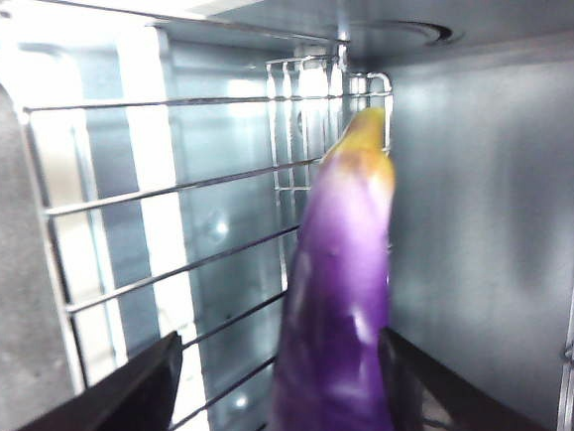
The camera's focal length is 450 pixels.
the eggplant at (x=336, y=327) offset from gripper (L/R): Right 1.5 cm.
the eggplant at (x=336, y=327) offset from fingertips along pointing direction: 0.5 cm.
